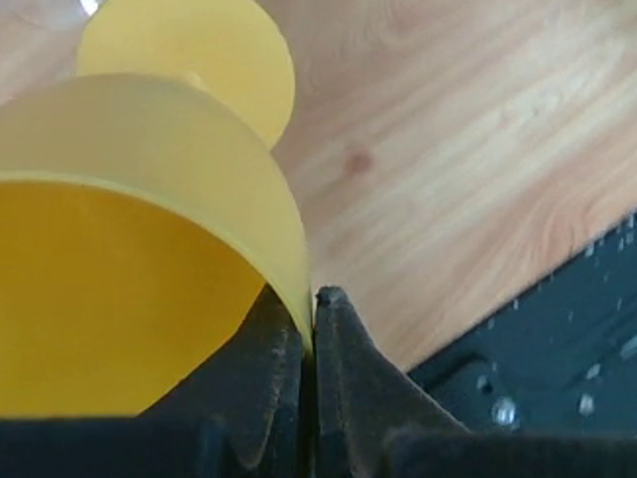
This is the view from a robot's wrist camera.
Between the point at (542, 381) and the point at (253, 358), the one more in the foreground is the point at (253, 358).
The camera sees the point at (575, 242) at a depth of 17 inches.
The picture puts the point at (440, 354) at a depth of 18 inches.
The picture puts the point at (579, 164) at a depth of 17 inches.
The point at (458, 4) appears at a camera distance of 16 inches.
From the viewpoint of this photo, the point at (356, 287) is 17 inches away.
